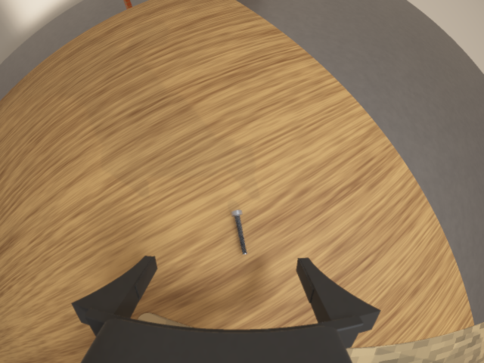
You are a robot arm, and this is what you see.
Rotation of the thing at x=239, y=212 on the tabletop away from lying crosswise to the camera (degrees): 79
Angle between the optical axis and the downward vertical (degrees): 19
